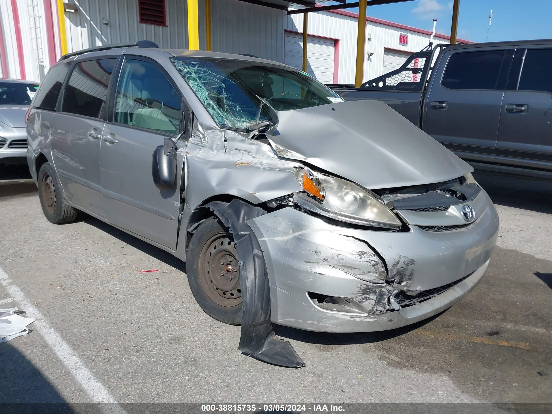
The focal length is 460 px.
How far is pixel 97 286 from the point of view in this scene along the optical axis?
3621 millimetres

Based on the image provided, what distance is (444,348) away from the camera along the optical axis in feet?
9.19

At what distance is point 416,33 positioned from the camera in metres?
20.3

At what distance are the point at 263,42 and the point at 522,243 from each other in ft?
39.2

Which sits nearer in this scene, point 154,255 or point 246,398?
point 246,398

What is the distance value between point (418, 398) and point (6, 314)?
2687 millimetres

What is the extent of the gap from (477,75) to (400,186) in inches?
165

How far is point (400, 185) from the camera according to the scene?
2605 mm

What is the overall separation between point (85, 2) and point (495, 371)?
452 inches

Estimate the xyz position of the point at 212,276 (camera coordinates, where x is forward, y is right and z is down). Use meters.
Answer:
(2.98, -0.41, 0.45)

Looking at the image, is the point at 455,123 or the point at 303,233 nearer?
the point at 303,233

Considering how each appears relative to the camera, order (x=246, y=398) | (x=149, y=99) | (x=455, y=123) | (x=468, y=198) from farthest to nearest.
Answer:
1. (x=455, y=123)
2. (x=149, y=99)
3. (x=468, y=198)
4. (x=246, y=398)

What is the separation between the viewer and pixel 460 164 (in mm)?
3186

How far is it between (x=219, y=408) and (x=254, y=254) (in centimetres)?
80

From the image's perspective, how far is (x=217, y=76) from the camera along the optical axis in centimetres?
342

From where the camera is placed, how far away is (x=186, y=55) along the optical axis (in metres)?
3.60

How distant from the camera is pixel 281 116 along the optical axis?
2.85m

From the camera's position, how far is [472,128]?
232 inches

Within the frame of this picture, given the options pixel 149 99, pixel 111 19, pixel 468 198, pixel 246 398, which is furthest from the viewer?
pixel 111 19

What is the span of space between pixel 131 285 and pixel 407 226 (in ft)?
7.36

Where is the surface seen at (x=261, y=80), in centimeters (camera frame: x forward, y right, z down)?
(369, -12, -102)

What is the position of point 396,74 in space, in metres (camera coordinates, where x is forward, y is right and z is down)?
(6.85, 1.79, -1.97)
